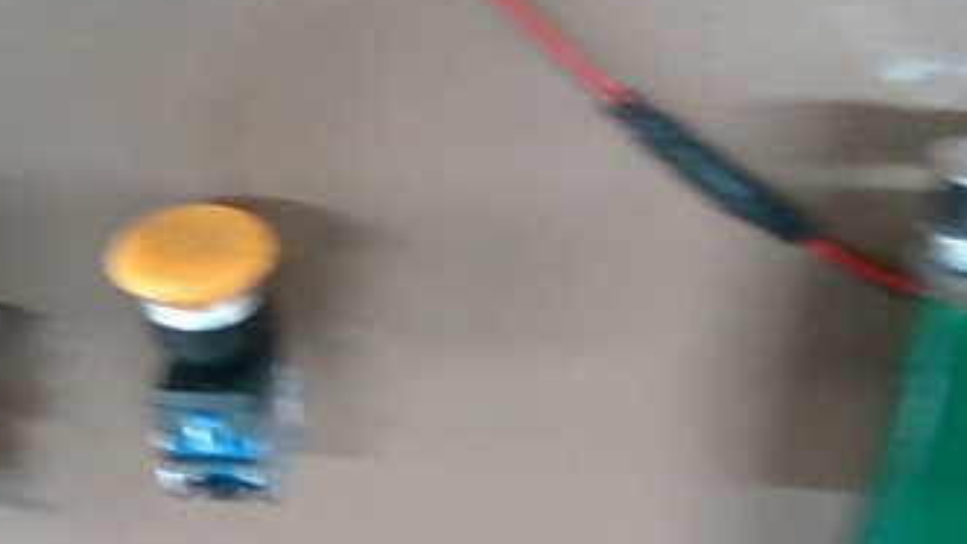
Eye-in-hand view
Is the measured width of the yellow-capped button above 0.03 m? Answer yes or no. yes
Tell me: right or left, which way does the yellow-capped button have to move to be centred across the width of the photo? right
